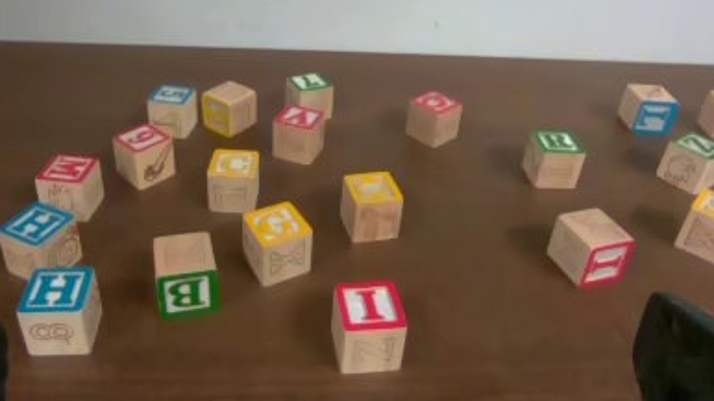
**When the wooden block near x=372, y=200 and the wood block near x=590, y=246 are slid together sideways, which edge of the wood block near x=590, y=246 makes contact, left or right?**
left

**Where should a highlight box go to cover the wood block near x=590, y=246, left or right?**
right

